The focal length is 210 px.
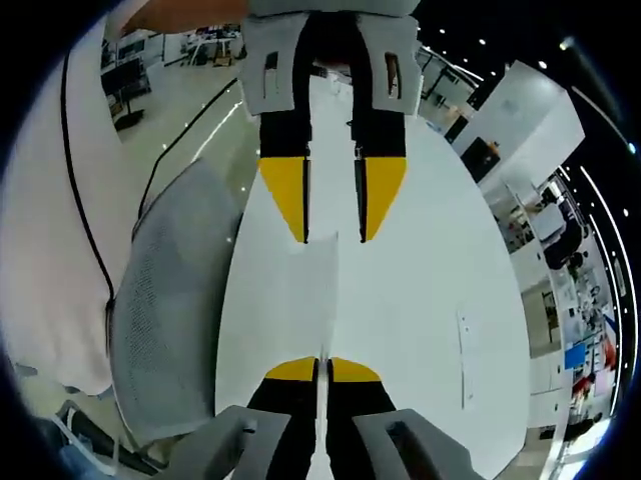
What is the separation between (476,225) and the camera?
741 millimetres

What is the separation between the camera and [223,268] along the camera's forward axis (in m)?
0.38

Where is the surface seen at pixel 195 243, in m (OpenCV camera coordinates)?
(-0.216, -0.025, 0.318)

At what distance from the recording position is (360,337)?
15.05 inches

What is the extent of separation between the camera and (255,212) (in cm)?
44.1

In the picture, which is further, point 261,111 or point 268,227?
point 268,227

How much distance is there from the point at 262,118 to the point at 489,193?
2909mm

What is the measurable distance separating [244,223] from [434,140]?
1334 millimetres

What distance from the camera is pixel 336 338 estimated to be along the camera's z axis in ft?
1.21

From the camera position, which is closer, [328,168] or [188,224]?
[188,224]

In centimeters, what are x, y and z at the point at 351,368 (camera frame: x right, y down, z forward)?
(1.4, 5.4, 9.2)

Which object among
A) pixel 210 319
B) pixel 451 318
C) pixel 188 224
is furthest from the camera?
pixel 451 318

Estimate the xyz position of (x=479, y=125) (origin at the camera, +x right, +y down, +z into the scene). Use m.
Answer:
(2.200, -1.856, 1.886)

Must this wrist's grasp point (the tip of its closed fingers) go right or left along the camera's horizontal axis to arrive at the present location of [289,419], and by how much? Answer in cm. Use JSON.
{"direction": "left", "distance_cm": 2.1}

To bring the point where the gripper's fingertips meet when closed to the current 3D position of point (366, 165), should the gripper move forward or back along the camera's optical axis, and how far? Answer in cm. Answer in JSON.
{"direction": "back", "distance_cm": 3.9}

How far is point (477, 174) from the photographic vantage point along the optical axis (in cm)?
191.0

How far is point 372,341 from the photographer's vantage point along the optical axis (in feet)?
1.26

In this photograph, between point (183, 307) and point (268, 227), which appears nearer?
point (183, 307)

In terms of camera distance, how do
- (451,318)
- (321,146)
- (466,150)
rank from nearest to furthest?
(451,318) < (321,146) < (466,150)

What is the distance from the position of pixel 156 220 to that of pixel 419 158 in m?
1.00

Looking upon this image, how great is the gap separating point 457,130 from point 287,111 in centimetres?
364.5

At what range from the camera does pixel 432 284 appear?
498mm

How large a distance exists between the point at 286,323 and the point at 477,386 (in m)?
0.56

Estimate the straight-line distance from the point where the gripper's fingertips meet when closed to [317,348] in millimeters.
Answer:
247

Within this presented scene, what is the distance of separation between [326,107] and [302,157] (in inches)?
38.84

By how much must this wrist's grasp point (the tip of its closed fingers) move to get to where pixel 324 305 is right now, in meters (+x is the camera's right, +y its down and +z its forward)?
(-0.007, 0.034, 0.264)

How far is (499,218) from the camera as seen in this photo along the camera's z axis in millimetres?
2226
